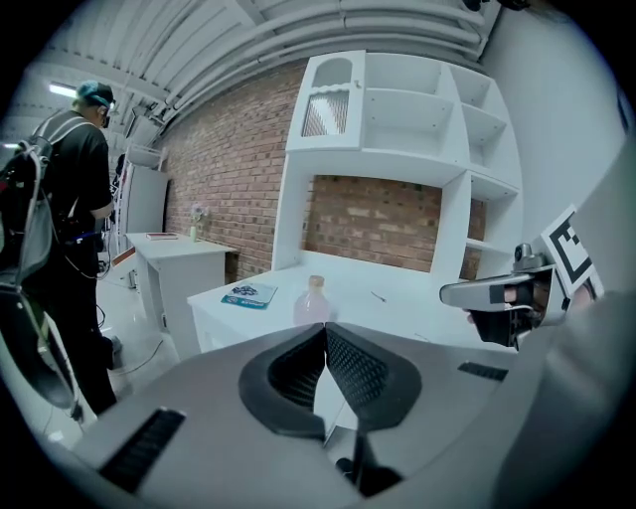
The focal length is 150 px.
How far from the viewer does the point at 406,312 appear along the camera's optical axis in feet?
1.292

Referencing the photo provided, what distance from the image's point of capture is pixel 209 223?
122.5 centimetres

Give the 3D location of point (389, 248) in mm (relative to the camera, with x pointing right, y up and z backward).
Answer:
(378, 25, -770)

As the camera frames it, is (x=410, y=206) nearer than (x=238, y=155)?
Yes

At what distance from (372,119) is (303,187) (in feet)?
1.731

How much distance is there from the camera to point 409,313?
39.0cm

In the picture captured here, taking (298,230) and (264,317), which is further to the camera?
(298,230)

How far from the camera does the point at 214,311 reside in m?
0.282

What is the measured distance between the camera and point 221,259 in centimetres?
96.5

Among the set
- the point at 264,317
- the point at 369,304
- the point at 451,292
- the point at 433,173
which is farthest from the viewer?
the point at 433,173

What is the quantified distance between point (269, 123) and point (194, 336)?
1660mm

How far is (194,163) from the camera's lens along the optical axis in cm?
128.1

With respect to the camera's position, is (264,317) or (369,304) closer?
(264,317)

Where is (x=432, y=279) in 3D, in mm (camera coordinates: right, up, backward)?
(533, -128, -601)

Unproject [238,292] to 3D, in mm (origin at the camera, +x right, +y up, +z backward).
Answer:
(-224, -112, -381)

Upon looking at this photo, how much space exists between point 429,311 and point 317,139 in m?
0.737

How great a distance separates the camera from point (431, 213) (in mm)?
680

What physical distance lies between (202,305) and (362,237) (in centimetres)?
76.1

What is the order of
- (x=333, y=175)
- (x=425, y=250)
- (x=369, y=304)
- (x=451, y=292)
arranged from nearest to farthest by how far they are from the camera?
(x=451, y=292) < (x=369, y=304) < (x=425, y=250) < (x=333, y=175)

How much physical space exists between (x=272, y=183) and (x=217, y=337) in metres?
0.962

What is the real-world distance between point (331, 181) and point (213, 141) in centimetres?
142.5

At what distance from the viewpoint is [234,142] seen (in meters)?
1.054

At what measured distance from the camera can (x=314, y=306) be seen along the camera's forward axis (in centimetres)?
29.3
